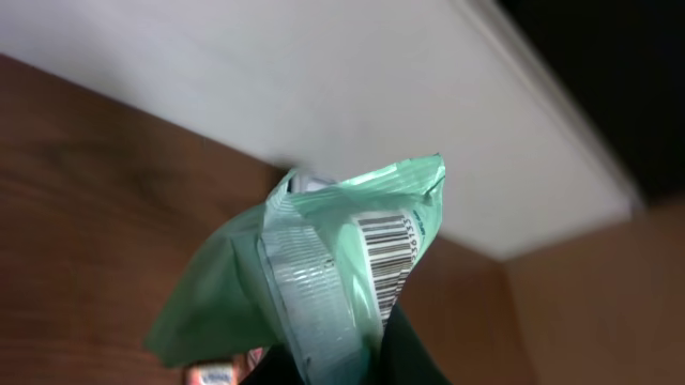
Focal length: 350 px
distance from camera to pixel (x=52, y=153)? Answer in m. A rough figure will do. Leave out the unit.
0.36
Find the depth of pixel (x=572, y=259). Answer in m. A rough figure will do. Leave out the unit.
0.88
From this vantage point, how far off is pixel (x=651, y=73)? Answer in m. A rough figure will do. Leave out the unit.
0.49
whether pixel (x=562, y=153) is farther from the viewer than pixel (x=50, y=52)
yes
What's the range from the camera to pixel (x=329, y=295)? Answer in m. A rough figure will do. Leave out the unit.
0.07
